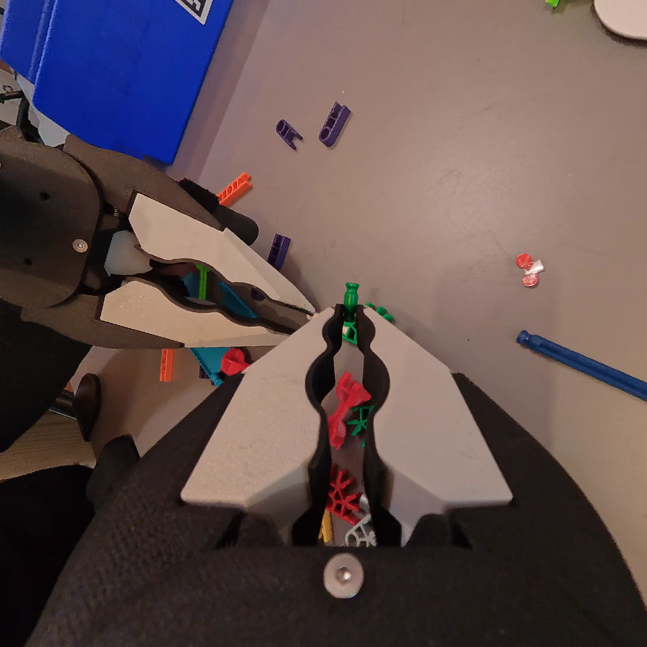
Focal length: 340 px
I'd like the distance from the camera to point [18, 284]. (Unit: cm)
Maybe 16.9 centimetres.
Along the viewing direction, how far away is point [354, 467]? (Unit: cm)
18.0 centimetres, roughly.
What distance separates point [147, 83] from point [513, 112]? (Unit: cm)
It comes to 29.2 centimetres.
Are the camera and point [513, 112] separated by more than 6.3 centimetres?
yes
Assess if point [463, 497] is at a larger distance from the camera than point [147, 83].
no
